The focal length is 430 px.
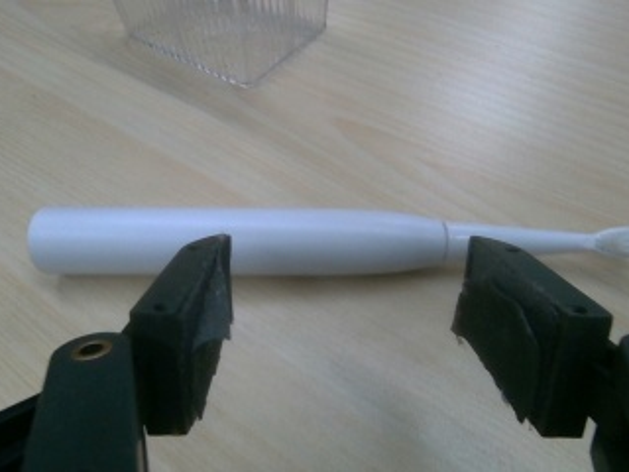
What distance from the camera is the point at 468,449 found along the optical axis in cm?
13.2

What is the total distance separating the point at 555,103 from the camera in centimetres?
22.3

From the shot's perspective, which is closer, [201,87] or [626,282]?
[626,282]

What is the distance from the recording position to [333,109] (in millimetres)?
220

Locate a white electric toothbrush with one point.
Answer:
(285,240)

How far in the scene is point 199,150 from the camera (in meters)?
0.203

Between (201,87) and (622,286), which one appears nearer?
(622,286)

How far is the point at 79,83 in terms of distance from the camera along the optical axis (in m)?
0.232

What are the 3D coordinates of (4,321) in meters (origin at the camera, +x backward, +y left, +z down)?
(-0.155, 0.115, 0.032)

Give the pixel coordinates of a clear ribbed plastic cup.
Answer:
(221, 34)

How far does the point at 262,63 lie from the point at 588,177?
168mm

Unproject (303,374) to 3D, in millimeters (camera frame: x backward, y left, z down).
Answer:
(-144, 4, 47)

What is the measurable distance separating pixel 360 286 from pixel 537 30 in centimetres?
21.1

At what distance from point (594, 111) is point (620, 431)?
0.205 metres

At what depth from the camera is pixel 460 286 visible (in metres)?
0.163

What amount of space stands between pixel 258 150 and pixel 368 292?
8.8 centimetres

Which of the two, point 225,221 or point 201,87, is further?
point 201,87

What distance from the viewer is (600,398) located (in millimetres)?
68

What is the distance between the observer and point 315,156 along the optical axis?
20.1 cm
